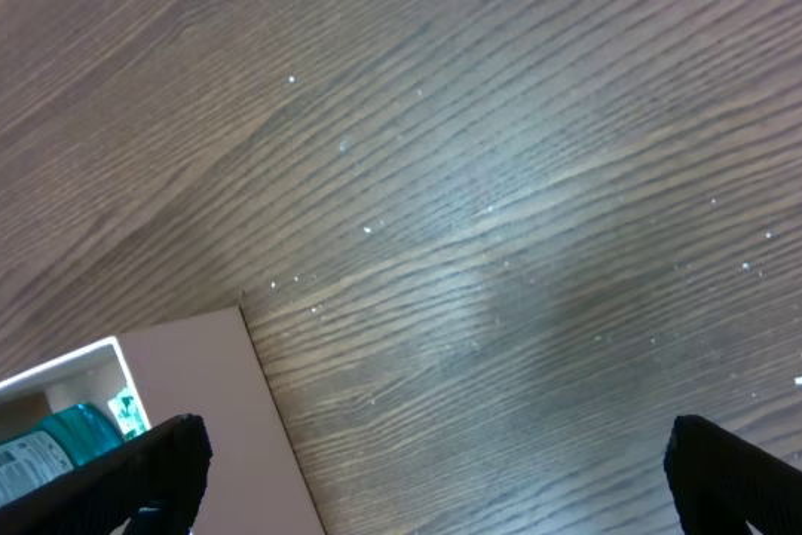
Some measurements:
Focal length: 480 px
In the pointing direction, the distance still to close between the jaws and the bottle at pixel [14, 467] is 14.1 cm.
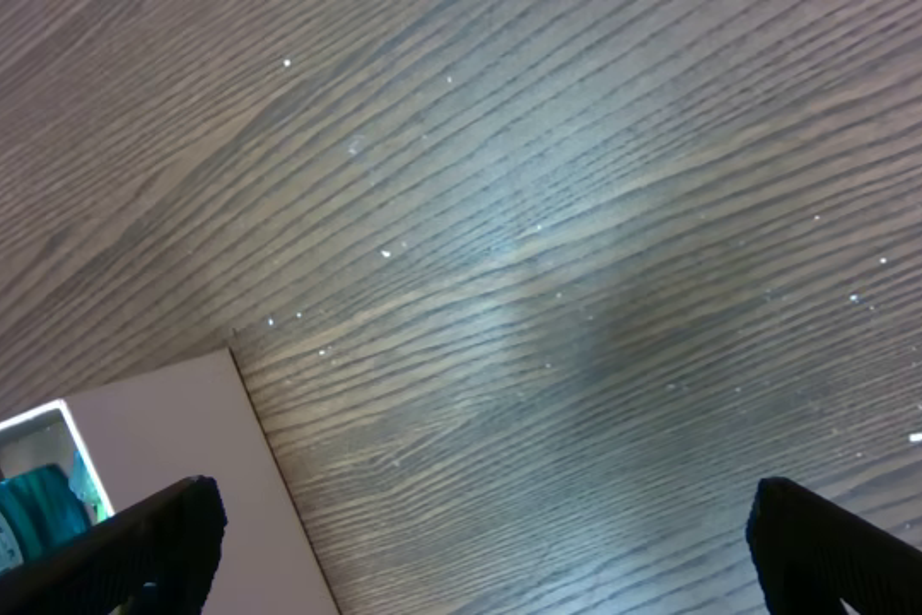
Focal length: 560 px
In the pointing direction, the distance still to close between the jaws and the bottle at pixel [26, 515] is 15.7 cm.
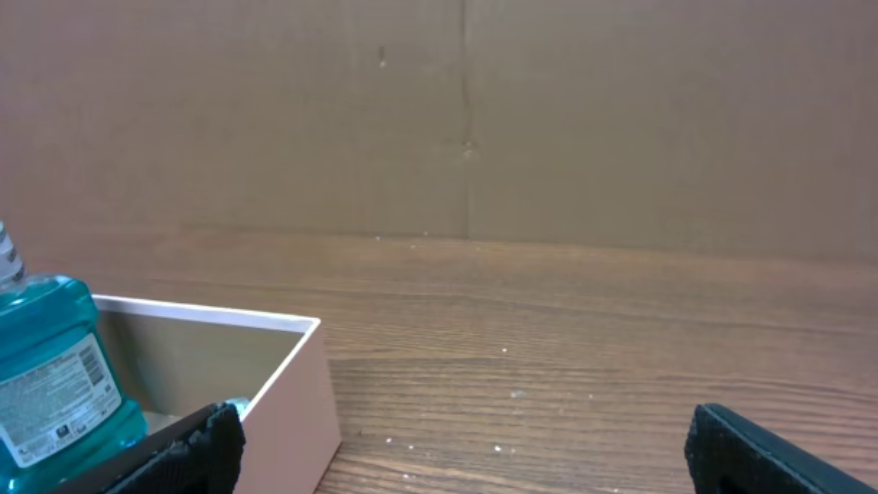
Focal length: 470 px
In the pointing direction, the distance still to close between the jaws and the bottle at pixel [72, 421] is 13.7 cm.
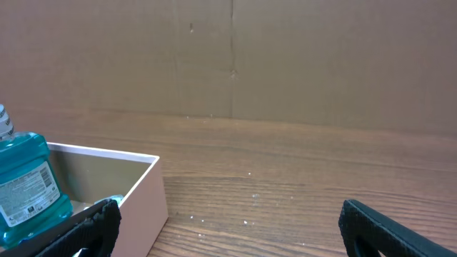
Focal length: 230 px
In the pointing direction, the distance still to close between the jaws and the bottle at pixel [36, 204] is 13.9 cm.
